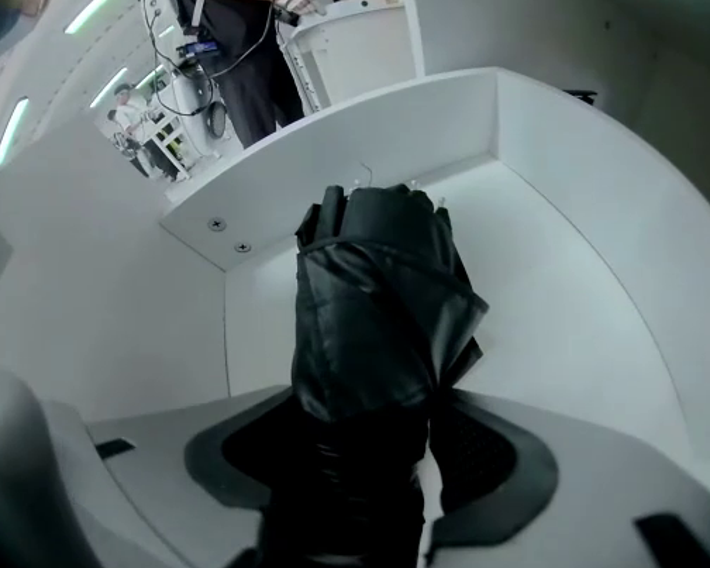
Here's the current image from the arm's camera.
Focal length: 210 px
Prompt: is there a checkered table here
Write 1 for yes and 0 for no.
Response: 0

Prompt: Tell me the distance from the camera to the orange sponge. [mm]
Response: not in view

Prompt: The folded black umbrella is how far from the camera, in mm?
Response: 83

